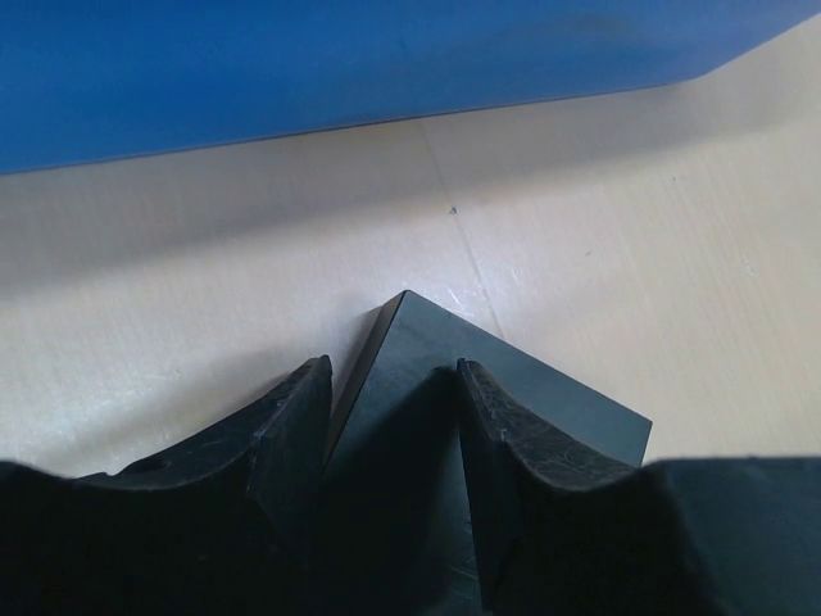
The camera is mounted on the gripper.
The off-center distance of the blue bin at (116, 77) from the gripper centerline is 2.2 inches to the left.
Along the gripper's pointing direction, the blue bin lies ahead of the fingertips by 0.8 inches.
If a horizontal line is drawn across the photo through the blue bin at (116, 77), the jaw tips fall below it.
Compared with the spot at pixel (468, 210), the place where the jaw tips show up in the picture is lower.
